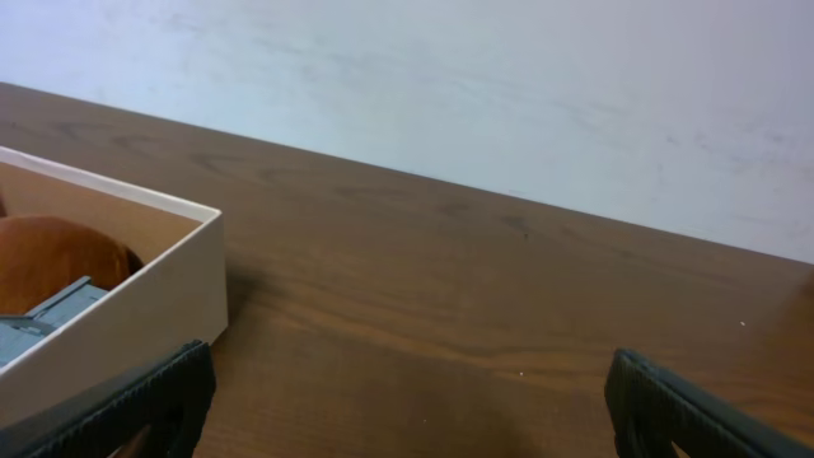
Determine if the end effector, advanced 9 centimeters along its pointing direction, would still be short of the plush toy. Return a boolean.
True

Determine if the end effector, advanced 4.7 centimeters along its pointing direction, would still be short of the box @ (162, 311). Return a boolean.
True

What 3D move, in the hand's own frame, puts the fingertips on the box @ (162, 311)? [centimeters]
Left 13.4 centimeters, then down 6.5 centimeters, then forward 11.4 centimeters

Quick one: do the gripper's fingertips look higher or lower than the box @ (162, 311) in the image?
Lower

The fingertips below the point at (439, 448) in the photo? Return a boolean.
False

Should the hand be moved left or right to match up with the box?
Left

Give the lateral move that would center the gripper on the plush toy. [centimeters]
Left 20.6 centimeters

